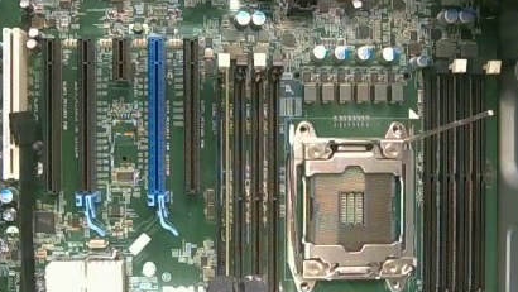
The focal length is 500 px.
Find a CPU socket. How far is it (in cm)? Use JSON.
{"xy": [353, 186], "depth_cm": 29.6}
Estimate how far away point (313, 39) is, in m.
0.30
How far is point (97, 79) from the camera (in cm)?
29.5
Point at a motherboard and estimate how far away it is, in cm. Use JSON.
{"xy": [240, 120], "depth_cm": 29.5}
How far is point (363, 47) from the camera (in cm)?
29.2
